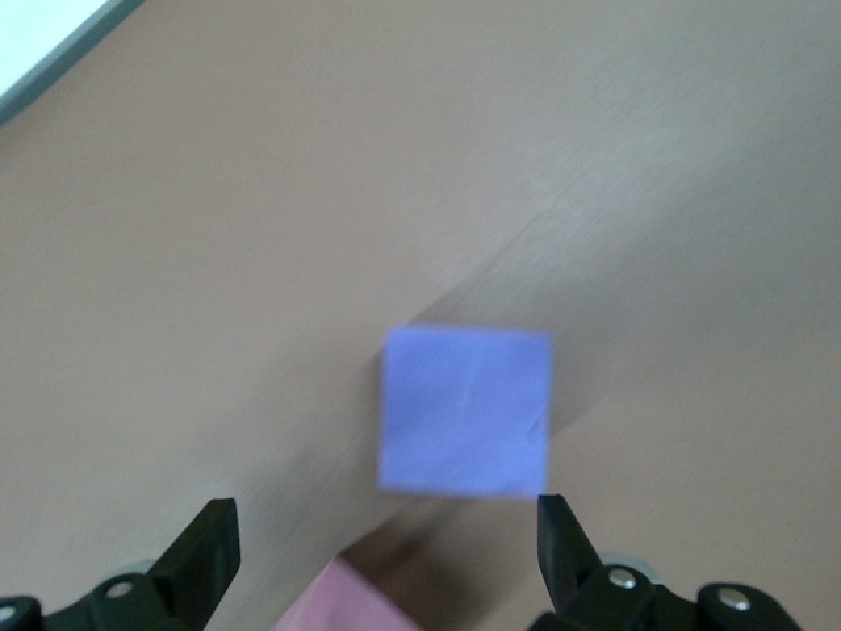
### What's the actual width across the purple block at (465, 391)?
Around 6.0 centimeters

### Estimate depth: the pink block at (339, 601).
Around 22.6 centimeters

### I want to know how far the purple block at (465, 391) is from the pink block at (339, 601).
Around 12.2 centimeters

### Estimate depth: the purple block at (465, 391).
Around 18.4 centimeters

